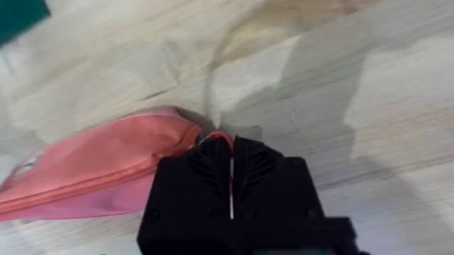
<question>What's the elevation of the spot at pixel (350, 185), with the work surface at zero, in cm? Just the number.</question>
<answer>0.0</answer>
